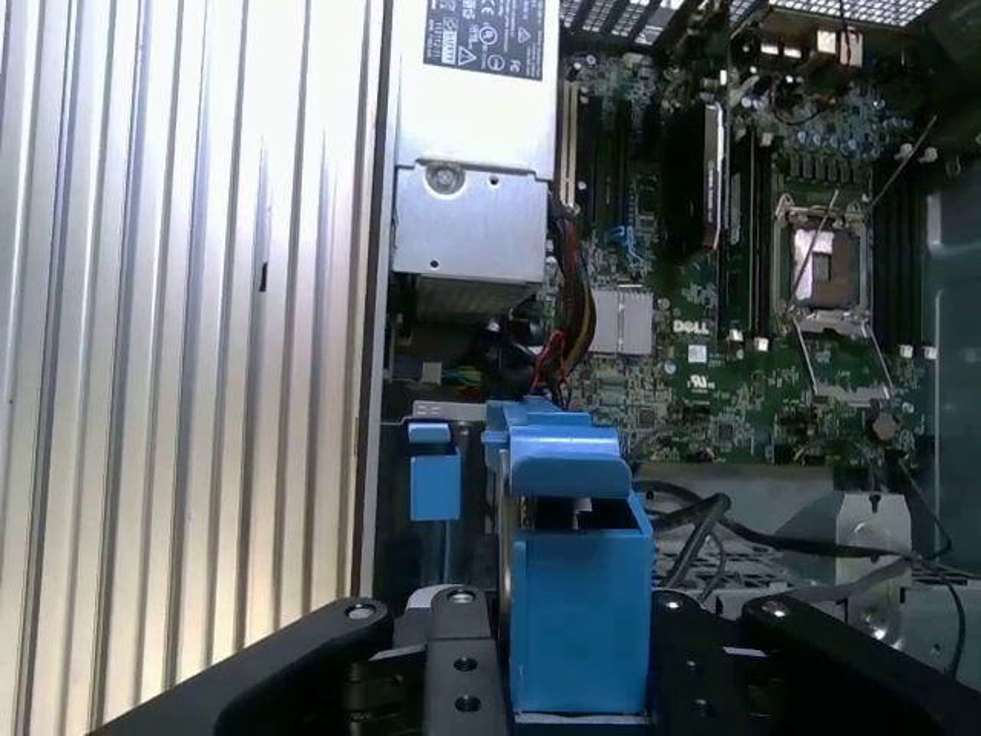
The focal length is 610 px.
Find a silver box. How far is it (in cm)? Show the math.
Location: (475, 129)
Edge pixels: (396, 157), (554, 157)
Apparent size = 554 - 396 = 158 px
True size: about 6.5 cm
Depth = focal length * true size / apparent size = 610 * 6.5 / 158 = 25.1 cm
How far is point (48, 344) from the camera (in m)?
0.36
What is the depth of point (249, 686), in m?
0.08
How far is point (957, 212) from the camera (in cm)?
43.2
